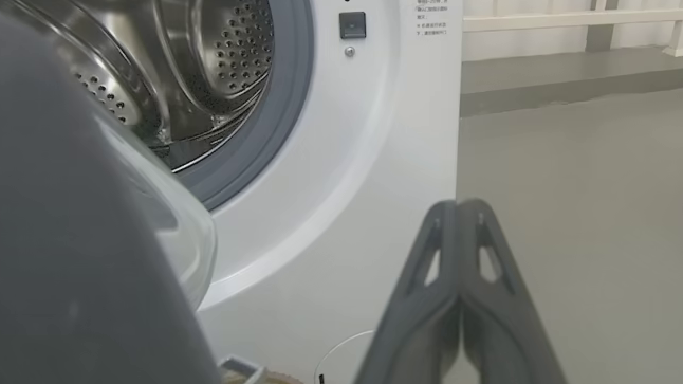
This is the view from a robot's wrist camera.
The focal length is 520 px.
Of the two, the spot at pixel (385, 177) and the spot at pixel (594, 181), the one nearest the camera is the spot at pixel (385, 177).
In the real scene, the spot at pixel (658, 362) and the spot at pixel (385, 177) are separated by 47.7 centimetres, point to point.
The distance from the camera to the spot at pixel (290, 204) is 49.0 centimetres.
